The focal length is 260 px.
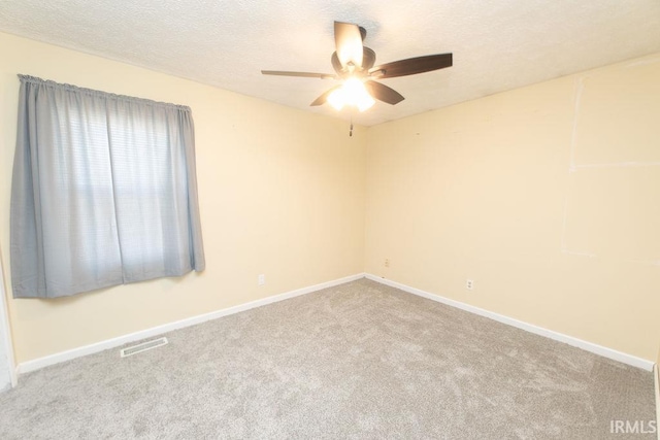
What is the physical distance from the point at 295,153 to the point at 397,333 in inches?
91.3

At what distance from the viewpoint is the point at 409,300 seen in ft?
10.8

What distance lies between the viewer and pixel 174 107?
235cm

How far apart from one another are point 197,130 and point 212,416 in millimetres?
2328

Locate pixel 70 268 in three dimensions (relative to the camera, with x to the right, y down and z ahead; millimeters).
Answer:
(-1946, 364, 1971)

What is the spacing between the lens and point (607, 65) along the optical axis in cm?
206

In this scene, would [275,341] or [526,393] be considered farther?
[275,341]

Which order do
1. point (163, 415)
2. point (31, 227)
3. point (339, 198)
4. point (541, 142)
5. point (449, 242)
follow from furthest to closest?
point (339, 198)
point (449, 242)
point (541, 142)
point (31, 227)
point (163, 415)

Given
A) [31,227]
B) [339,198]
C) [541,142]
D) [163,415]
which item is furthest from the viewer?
[339,198]

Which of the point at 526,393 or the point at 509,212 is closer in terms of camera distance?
the point at 526,393

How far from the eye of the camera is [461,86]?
2490mm

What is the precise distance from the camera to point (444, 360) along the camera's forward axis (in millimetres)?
2113

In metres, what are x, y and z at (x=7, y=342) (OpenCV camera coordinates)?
(-2.16, 0.82, 1.76)

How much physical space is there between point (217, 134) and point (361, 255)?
2.65 meters

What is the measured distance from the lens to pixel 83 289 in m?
2.04

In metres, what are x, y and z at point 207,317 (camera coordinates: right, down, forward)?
(-1.27, 1.02, 2.73)

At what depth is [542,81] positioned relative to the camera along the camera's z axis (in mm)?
2361

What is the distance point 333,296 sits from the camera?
341 cm

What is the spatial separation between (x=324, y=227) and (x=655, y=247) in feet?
9.91

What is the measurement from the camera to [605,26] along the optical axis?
5.29 feet

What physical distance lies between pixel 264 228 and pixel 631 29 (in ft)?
10.7

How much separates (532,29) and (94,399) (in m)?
3.65

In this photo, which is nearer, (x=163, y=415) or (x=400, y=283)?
(x=163, y=415)
